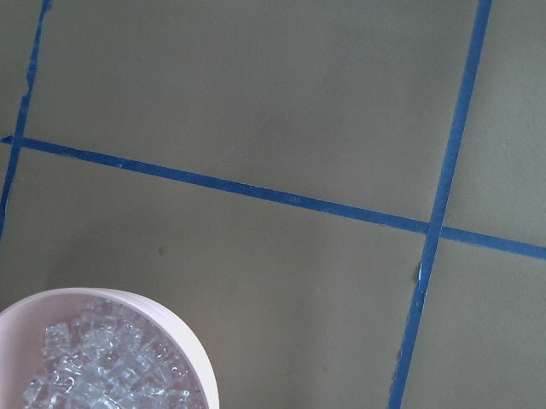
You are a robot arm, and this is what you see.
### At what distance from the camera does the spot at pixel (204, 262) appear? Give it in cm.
Approximately 36.3 centimetres

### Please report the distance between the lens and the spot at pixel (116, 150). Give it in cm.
Approximately 37.6 centimetres

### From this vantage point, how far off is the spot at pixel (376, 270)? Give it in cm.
Approximately 34.2 centimetres

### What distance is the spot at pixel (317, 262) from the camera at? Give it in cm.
Approximately 34.9 centimetres

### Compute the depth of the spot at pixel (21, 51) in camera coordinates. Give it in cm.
Approximately 39.1 centimetres

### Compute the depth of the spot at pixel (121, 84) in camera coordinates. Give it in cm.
Approximately 37.6 centimetres

